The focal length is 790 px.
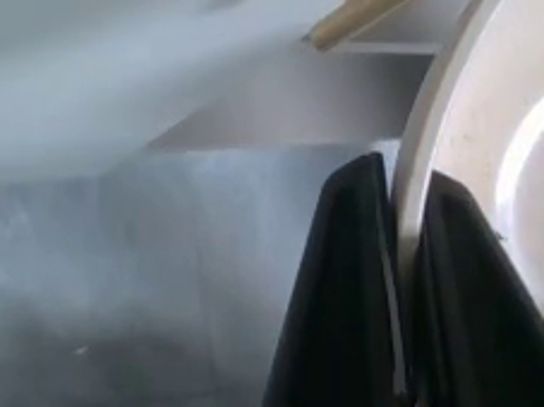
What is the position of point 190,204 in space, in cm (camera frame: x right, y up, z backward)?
(-8.3, -0.2, -82.2)

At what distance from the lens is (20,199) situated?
742 mm

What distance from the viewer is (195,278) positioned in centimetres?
82.4

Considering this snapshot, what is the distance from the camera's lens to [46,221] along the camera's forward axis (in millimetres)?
751

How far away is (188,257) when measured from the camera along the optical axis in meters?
0.819

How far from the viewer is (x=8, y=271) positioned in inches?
28.87

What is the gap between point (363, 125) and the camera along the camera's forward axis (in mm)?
806

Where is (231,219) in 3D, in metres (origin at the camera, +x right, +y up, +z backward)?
(-0.042, -0.017, -0.844)

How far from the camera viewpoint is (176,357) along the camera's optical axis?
813mm

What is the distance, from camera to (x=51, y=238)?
0.752m

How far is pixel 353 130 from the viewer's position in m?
0.800

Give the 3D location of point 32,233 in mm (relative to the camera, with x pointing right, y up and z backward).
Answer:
(-219, -28, -744)

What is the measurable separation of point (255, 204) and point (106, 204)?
161mm
